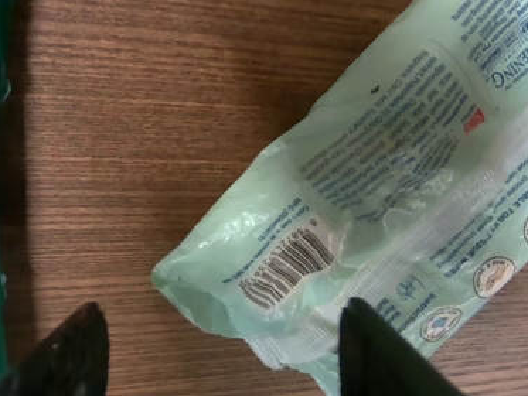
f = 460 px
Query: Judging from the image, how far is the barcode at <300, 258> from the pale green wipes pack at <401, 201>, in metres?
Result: About 0.028 metres, straight-line.
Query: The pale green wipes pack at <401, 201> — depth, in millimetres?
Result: The depth is 112 millimetres.
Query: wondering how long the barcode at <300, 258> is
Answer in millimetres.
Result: I make the barcode at <300, 258> about 23 millimetres.
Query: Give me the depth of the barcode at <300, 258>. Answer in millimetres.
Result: About 112 millimetres from the camera.
